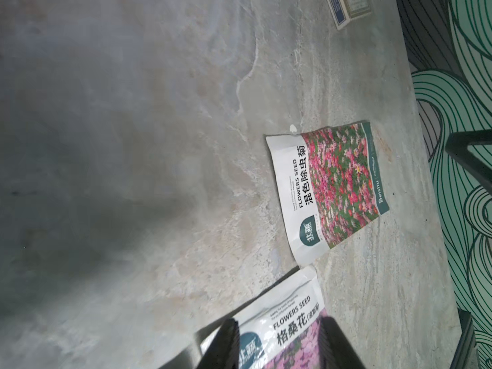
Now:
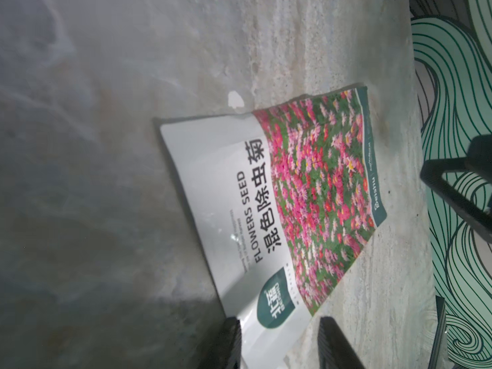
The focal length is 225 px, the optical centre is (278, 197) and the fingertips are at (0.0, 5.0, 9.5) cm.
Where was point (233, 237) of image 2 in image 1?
[290, 190]
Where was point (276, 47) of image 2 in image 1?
[312, 103]
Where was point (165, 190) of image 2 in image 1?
[266, 163]
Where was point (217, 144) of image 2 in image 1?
[285, 146]
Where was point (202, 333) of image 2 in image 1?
[275, 231]
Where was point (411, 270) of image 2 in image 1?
[421, 264]
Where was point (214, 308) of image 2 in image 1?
[281, 221]
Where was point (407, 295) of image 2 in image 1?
[417, 283]
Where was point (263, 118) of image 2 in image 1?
[305, 136]
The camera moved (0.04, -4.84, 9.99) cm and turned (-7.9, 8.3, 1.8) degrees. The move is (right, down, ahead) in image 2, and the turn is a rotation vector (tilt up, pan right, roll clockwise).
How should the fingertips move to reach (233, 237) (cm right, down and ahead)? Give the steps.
In image 1: (290, 190)
Lens distortion: small
Without the rotation = (290, 190) rotated by (7.9, -8.3, -1.8) degrees = (257, 159)
Disparity in y = 159 - 237 = -78 px
Pixels from centre = 159 - 197 = -38 px
Depth = (focal length × move down - pixels from centre × move ahead) / disparity = (225 × (-4.84) - (-38) × 9.99) / (-78) = (-1089 - (-379.62)) / (-78) = -709.38 / (-78) = 9.1 cm
Right of the camera = (x - centre x) × depth / focal length = (233 - 278) × 9.1 / 225 = -1.8 cm
Down from the camera = (y - centre y) × depth / focal length = (237 - 197) × 9.1 / 225 = 1.6 cm
From the fingertips = (right, down, depth) - fingertips = (-1.8, 1.6, 9.1) - (0.0, 5.0, 9.5) = (-1.8, -3.4, -0.4) cm
Between the fingers? no
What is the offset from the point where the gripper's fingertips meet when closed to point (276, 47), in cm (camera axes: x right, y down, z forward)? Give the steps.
In image 1: (312, 103)
Lens distortion: small, but non-square pixels can throw off triangulation
Depth ≈ 11.2 cm
Right of the camera ≈ -0.1 cm
Down from the camera ≈ -7.0 cm
From the fingertips = (right, down, depth) - fingertips = (-0.1, -7.0, 11.2) - (0.0, 5.0, 9.5) = (-0.1, -12.0, 1.7) cm
Between the fingers? no
